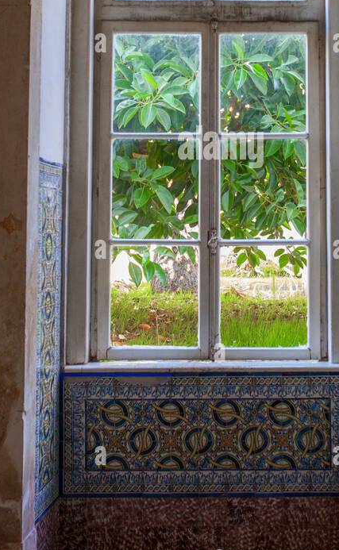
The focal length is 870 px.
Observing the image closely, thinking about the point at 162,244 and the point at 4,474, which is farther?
the point at 162,244

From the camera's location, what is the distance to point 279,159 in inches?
169

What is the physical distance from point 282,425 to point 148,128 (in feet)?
5.16

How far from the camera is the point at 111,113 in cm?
431

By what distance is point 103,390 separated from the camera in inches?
163

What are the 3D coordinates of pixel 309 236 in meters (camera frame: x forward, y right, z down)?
(4.28, 0.69, -0.19)

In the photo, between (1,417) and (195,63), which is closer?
(1,417)

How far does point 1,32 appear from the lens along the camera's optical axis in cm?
344

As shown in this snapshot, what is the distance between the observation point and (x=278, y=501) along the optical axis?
13.4ft

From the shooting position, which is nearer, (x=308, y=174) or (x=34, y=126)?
(x=34, y=126)

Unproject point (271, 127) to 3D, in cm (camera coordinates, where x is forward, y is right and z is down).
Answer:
(429, 51, -74)

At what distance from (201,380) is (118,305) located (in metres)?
0.59

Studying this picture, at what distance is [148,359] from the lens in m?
4.32

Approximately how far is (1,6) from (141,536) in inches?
95.7

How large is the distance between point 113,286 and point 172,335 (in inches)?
14.9

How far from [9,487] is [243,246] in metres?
1.58

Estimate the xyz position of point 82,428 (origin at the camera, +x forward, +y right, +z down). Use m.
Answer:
(4.14, -0.40, 0.71)

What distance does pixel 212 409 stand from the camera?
411 cm

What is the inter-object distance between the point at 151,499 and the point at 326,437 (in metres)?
0.86

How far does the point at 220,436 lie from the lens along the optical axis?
13.5 feet

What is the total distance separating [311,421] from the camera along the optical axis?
162 inches
